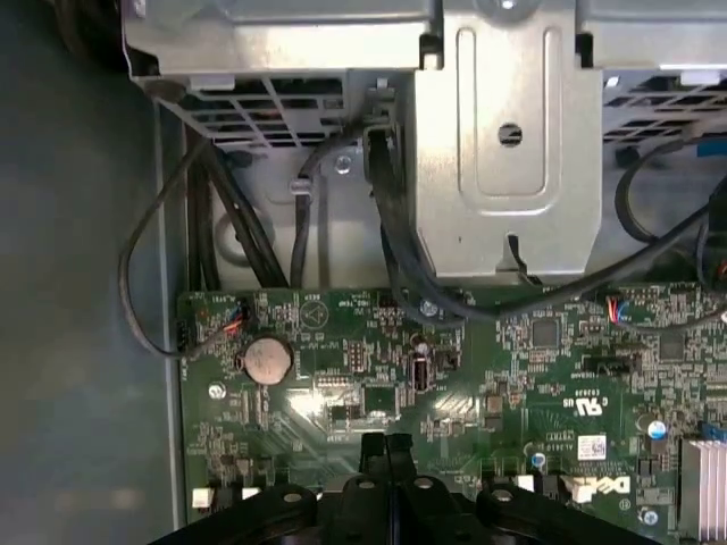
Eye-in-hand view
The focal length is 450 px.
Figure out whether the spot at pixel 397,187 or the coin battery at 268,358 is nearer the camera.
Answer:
the spot at pixel 397,187
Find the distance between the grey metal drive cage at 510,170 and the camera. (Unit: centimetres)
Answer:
approx. 11.4 centimetres
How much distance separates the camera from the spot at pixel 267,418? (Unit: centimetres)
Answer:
approx. 20.1 centimetres
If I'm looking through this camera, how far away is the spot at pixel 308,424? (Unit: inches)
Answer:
approx. 7.9 inches
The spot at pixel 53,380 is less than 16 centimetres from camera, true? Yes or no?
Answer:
yes
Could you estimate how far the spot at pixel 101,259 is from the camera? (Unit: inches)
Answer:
approx. 5.7 inches
